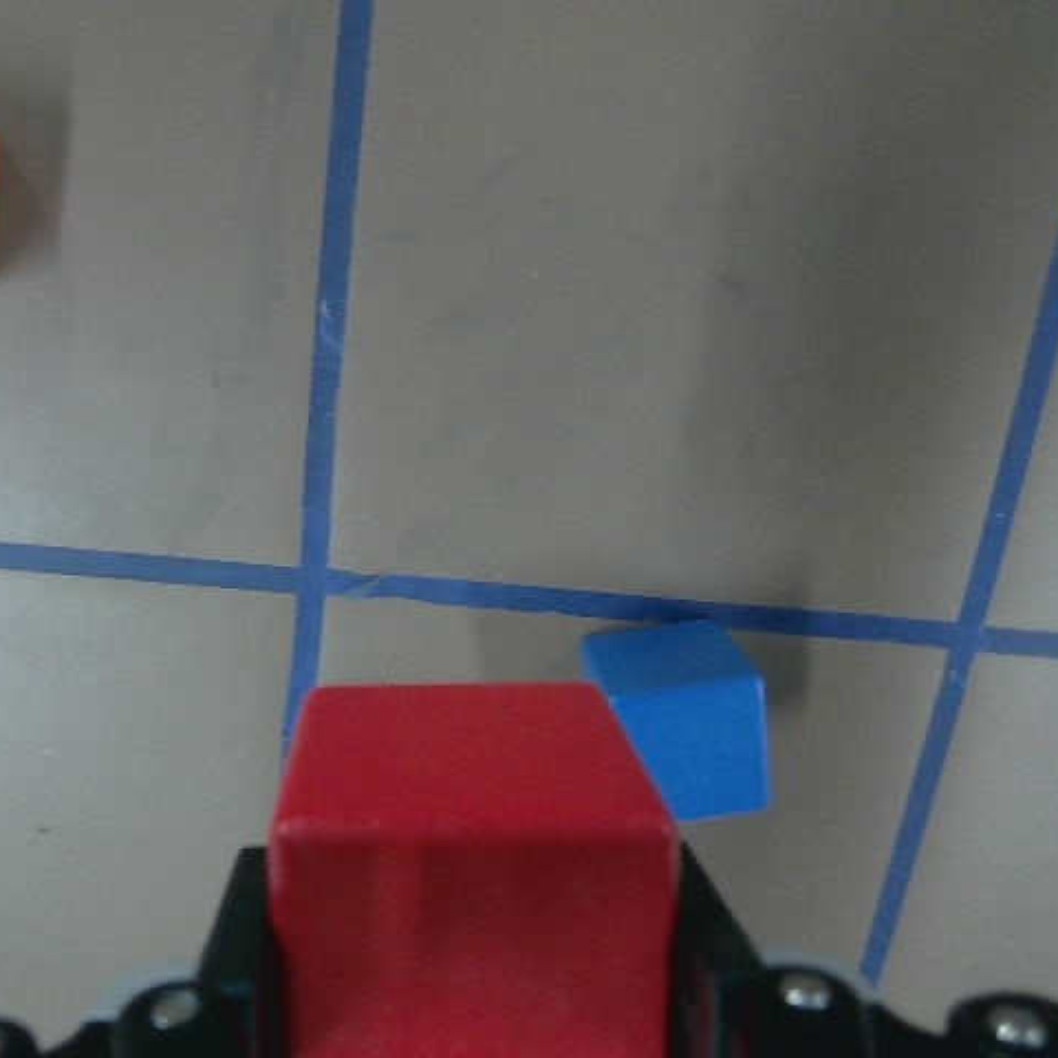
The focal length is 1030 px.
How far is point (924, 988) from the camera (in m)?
0.416
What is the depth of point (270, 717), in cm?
37.9
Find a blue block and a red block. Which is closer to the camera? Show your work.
Blue block: at (684, 693), depth ~ 32.2 cm
Red block: at (474, 838), depth ~ 12.8 cm
Depths: 12.8 < 32.2
Closer to the camera: red block
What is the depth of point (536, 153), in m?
0.323
